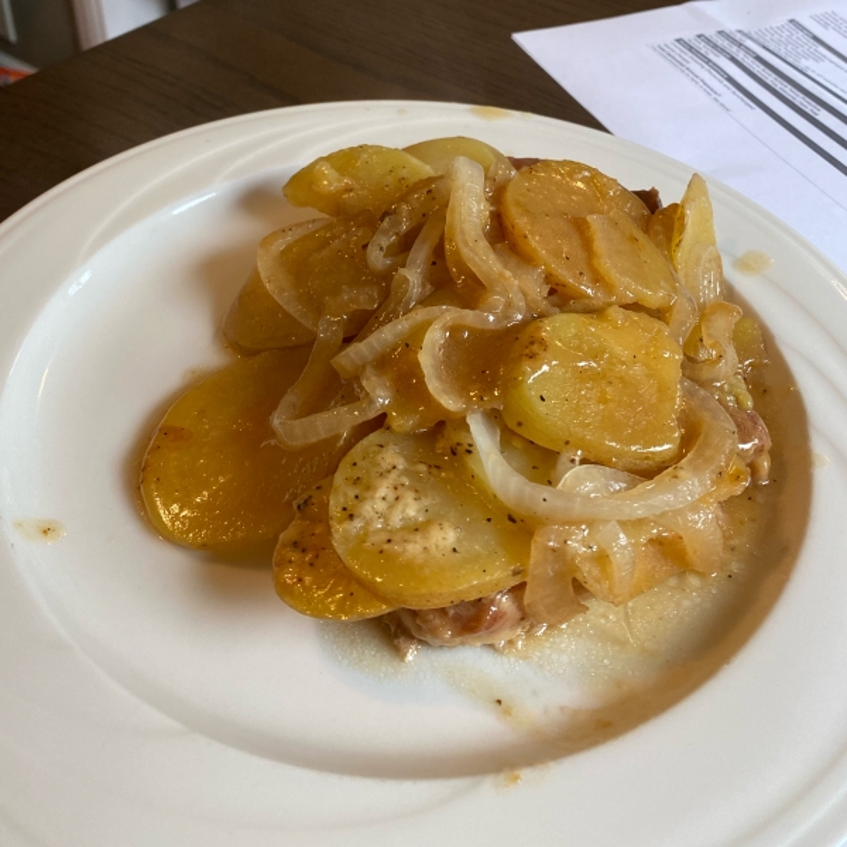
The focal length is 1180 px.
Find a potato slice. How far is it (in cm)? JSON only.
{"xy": [230, 458], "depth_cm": 31.9}
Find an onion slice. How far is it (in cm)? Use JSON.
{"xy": [620, 503], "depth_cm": 28.2}
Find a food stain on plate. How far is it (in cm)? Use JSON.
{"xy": [40, 530], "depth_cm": 29.9}
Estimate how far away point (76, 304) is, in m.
0.346
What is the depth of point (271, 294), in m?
0.339
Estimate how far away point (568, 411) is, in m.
0.287
